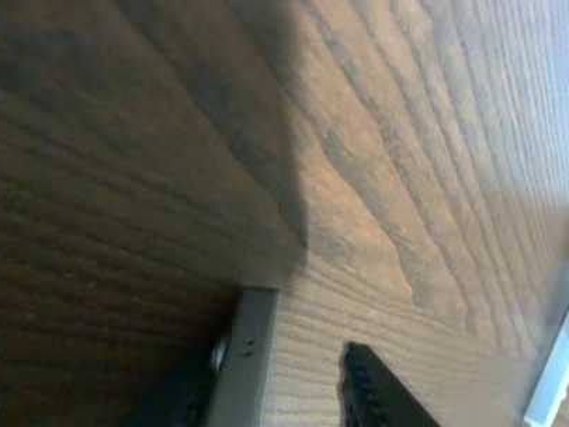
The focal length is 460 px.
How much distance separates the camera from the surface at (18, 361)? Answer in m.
0.067 m
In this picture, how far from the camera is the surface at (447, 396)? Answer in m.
0.258 m
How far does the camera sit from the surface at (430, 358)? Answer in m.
0.214 m
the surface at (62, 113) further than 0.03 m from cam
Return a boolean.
true
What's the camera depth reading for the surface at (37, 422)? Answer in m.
0.072 m
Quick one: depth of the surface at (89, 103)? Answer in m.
0.063 m
